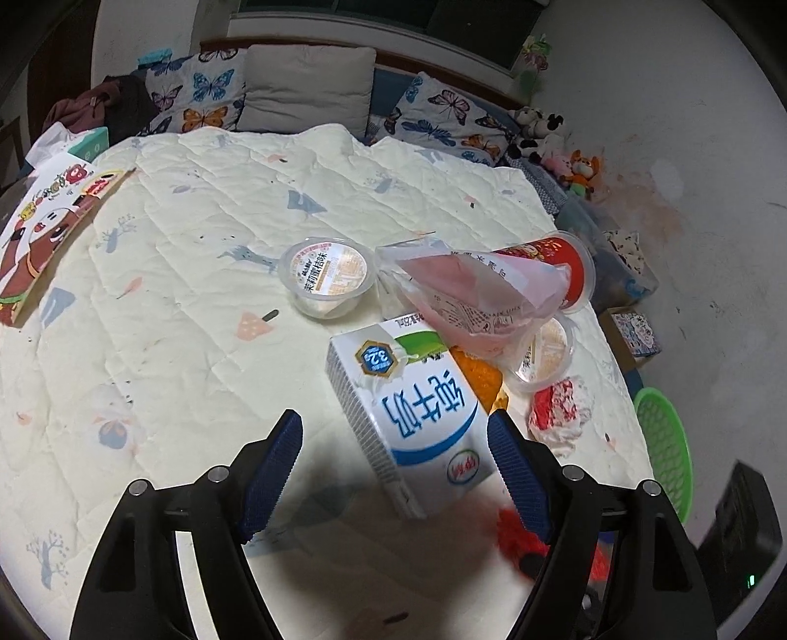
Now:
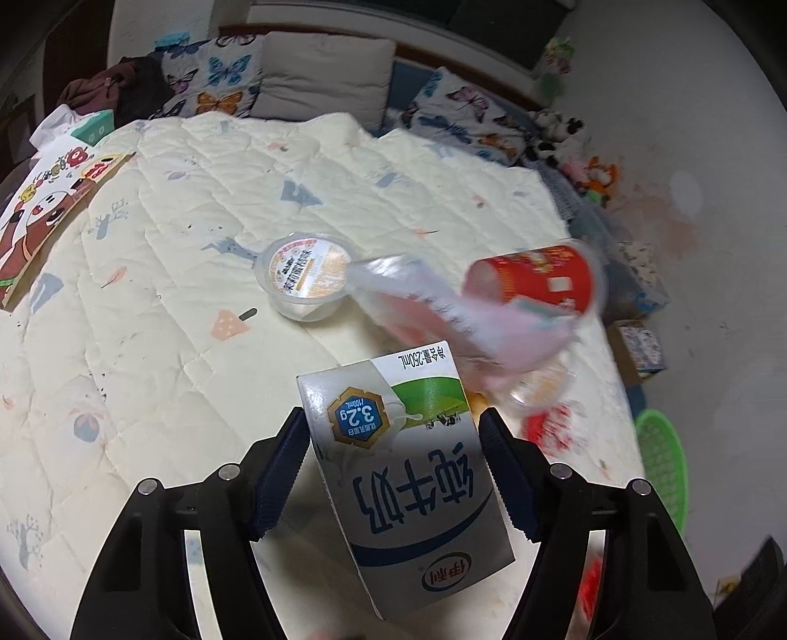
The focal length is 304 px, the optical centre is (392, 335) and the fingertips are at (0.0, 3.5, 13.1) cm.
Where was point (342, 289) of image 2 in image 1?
[360, 286]
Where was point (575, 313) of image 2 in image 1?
[569, 299]
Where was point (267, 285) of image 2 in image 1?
[290, 285]
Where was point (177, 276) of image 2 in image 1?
[195, 284]
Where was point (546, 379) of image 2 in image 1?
[548, 357]
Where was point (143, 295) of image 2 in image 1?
[162, 303]
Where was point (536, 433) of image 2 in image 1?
[544, 407]
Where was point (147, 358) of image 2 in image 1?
[174, 362]
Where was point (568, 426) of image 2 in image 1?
[572, 397]
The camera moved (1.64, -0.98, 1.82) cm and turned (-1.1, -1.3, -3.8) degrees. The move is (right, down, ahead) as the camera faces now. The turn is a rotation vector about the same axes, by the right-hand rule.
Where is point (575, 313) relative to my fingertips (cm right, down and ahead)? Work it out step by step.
Match in image 1: (569, 299)
Lens distortion: too large to triangulate
Estimated depth ≈ 23.6 cm
Right of the camera ≈ 16.4 cm
Down from the camera ≈ -2.0 cm
Offset = (right, down, depth) − fingertips = (16.4, -2.0, 23.6) − (0.0, 3.5, 13.1) = (16.4, -5.5, 10.5) cm
Between the fingers? no
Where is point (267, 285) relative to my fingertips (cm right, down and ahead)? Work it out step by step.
Match in image 1: (290, 285)
Lens distortion: too large to triangulate
Estimated depth ≈ 17.7 cm
Right of the camera ≈ -7.9 cm
Down from the camera ≈ -3.1 cm
Offset = (right, down, depth) − fingertips = (-7.9, -3.1, 17.7) − (0.0, 3.5, 13.1) = (-7.9, -6.6, 4.6) cm
Between the fingers? no
